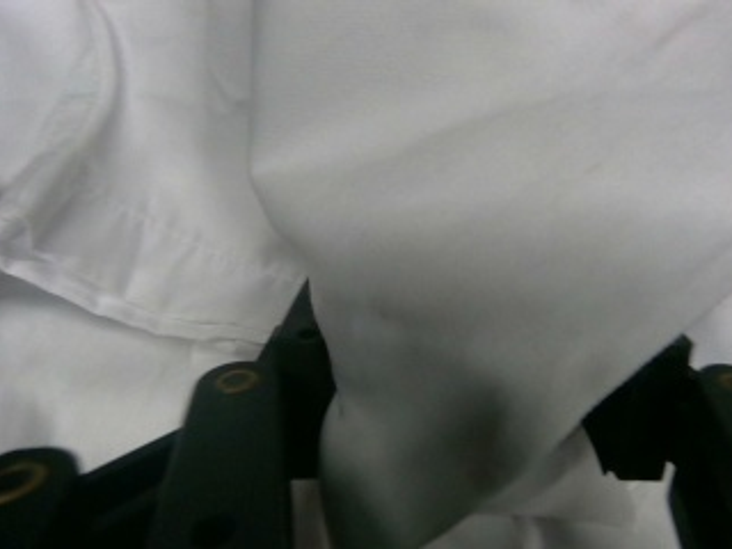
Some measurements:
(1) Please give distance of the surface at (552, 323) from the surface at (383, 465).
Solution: 3.6 centimeters
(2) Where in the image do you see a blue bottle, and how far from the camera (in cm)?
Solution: no blue bottle in this image
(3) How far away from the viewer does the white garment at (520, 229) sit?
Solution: 7.3 centimeters
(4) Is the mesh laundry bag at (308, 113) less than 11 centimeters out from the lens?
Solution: mesh laundry bag not found
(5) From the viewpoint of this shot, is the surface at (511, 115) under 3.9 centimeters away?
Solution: no
